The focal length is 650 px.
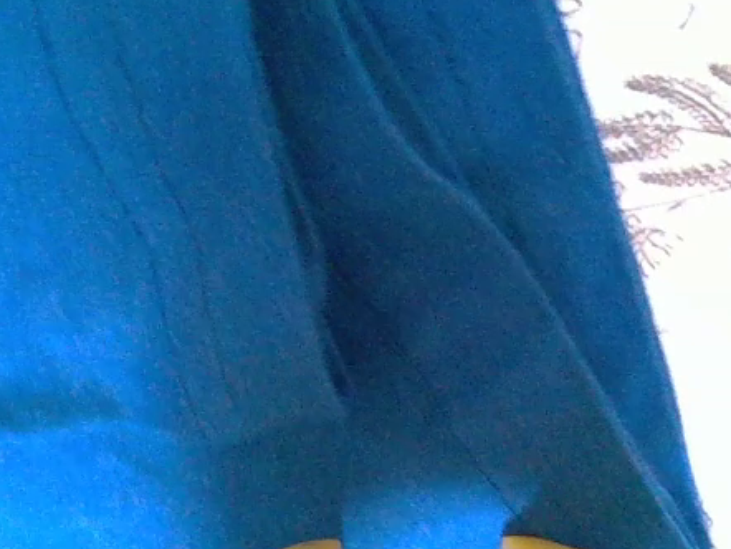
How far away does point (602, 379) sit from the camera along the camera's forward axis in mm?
84

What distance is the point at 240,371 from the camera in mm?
83

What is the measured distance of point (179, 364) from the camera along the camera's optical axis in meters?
0.084

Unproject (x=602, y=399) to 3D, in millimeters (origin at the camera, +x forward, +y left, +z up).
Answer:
(82, -31, -16)

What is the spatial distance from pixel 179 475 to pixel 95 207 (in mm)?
38

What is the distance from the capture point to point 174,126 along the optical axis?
75 mm

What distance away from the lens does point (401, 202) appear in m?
0.077

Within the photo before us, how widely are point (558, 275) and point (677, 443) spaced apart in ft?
0.102

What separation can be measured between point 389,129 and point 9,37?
0.136 feet

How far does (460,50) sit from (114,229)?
1.78 inches

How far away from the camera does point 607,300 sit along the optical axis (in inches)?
3.20

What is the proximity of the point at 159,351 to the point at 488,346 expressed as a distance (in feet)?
0.137

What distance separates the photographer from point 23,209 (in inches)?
3.11

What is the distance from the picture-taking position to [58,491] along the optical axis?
3.64 inches

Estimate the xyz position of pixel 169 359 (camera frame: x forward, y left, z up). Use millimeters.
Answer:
(84, 25, -11)

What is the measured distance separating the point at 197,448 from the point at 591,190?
0.202ft

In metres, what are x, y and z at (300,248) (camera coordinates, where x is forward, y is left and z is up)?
(0.080, 0.008, 0.003)

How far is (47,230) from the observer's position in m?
0.080
